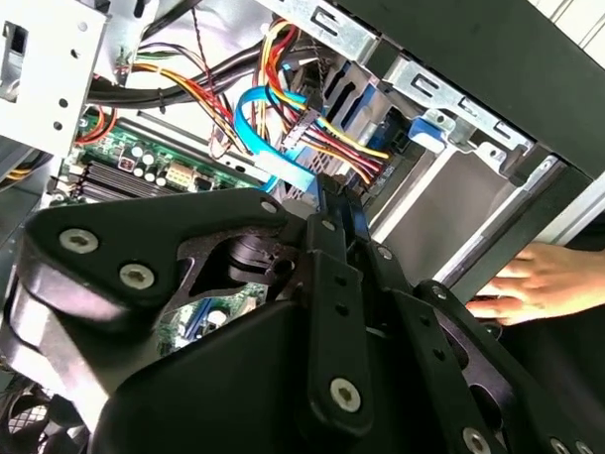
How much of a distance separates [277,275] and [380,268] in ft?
0.10

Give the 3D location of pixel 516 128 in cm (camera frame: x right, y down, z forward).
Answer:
(9.6, -4.5, 17.5)

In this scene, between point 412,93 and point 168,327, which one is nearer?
point 412,93

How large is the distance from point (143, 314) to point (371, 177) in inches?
5.63

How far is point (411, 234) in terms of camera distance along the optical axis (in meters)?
0.29

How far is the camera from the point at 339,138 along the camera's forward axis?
0.18 metres

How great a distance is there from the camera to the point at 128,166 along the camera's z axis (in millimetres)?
316

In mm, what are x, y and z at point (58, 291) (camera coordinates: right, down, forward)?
(-41, 11, 66)

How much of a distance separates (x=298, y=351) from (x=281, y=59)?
0.15 m

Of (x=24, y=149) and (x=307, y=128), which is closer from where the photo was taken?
(x=307, y=128)

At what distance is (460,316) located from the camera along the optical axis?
0.11 m

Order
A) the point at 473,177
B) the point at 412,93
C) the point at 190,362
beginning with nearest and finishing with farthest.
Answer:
1. the point at 190,362
2. the point at 412,93
3. the point at 473,177

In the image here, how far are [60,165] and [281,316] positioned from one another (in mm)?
306

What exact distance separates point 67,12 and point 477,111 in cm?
16.1

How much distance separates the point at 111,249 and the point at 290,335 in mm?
39

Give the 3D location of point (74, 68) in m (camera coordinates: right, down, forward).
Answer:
(-0.084, -0.058, 0.144)

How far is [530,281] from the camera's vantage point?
0.43m

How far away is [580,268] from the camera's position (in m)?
0.44

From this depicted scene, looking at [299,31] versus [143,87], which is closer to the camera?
[299,31]

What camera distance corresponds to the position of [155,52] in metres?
0.27

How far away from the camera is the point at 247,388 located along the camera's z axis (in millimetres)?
66

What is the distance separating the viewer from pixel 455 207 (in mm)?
259

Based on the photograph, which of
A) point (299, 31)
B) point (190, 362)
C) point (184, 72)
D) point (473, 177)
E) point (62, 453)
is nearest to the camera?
point (190, 362)
